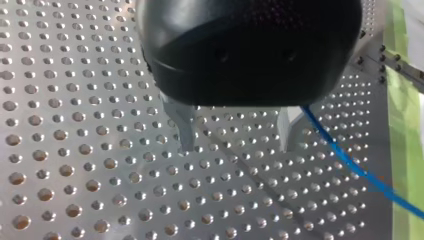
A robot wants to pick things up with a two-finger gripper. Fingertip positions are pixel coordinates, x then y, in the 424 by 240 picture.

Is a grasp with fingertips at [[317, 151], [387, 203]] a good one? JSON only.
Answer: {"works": false, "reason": "blocked"}

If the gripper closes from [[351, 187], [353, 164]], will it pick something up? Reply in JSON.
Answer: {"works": true}

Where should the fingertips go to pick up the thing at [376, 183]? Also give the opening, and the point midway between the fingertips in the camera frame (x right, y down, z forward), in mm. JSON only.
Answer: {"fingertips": [[361, 192], [364, 169]], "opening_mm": 30, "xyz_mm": [145, 50, 300]}

